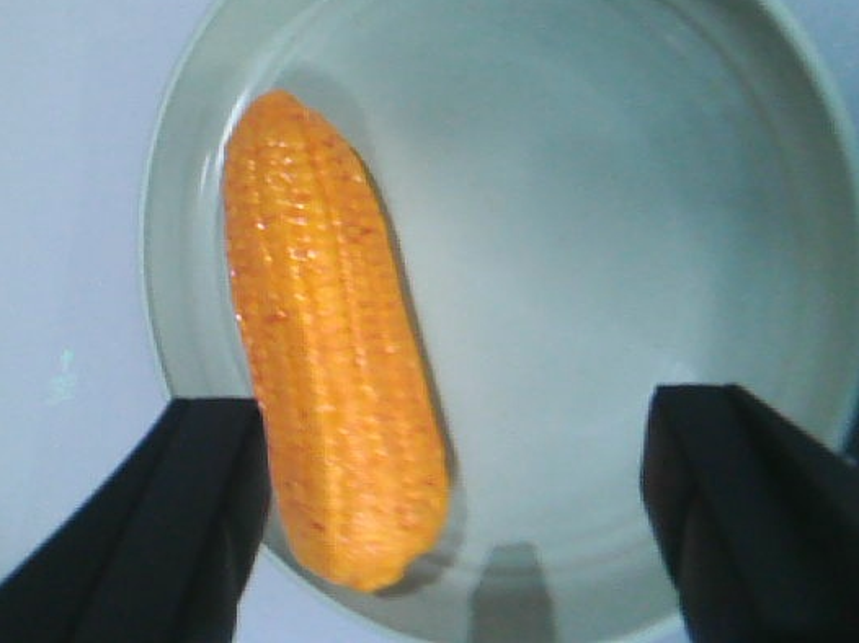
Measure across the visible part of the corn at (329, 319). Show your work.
Actual span ≈ 13.1 cm
Edges: (281, 92), (387, 588)
Apparent span = sqrt((387 - 281)^2 + (588 - 92)^2) = 507 px
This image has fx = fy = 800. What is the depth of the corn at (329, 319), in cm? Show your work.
Depth = focal length * actual span / apparent span = 800 * 13.1 / 507 = 20.7 cm
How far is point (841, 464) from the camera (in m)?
0.088
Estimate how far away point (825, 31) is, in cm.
17.8
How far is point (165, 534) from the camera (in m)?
0.081
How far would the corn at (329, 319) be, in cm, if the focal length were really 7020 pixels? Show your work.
Depth = focal length * actual span / apparent span = 7020 * 13.1 / 507 = 181.4 cm
